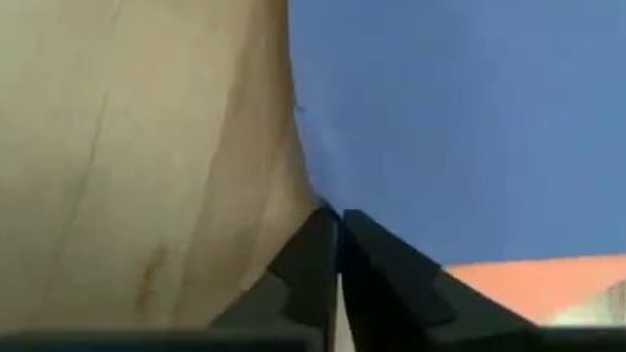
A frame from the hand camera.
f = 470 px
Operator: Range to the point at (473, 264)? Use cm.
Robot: 14.2 centimeters
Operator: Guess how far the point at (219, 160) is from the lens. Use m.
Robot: 0.106 meters
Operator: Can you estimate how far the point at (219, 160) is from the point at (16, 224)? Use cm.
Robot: 4.2 centimeters
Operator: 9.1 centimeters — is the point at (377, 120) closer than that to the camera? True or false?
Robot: False
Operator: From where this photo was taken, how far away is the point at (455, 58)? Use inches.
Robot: 5.6 inches
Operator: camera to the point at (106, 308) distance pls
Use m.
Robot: 0.091 meters
